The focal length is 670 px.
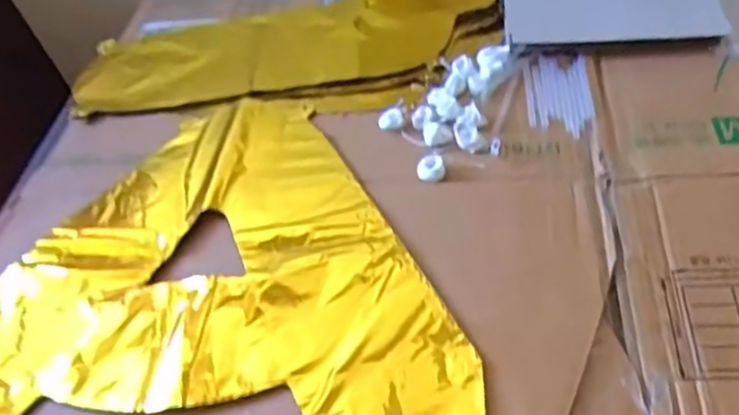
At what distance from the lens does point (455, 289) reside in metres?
0.451

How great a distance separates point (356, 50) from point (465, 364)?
0.368 meters

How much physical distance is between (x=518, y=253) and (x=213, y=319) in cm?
21.5

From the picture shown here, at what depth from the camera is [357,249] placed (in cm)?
48.6

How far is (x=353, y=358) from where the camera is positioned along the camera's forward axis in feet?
1.404

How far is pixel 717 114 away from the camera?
0.529 meters

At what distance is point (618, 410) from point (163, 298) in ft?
1.033

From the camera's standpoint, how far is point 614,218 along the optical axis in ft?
1.541

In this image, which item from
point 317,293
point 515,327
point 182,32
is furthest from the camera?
point 182,32

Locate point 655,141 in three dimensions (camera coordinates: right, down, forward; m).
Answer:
(0.228, -0.053, 0.513)

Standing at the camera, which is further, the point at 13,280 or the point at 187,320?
the point at 13,280

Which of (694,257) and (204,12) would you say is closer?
(694,257)

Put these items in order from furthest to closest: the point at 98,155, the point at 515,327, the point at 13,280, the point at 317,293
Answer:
1. the point at 98,155
2. the point at 13,280
3. the point at 317,293
4. the point at 515,327

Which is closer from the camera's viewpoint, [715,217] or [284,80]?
[715,217]

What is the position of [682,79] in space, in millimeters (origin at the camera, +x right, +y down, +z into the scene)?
(275, -113, 564)

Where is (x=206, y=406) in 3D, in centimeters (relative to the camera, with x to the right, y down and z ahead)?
(-10.0, 12.4, 42.5)

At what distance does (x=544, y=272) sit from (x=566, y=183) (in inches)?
3.37

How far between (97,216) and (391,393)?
292mm

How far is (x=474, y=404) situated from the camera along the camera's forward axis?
390 millimetres

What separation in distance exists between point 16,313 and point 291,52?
34.0cm

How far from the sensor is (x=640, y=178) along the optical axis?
1.601 ft

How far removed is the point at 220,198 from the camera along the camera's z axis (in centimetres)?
54.1

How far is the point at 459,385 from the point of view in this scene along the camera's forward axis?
401mm
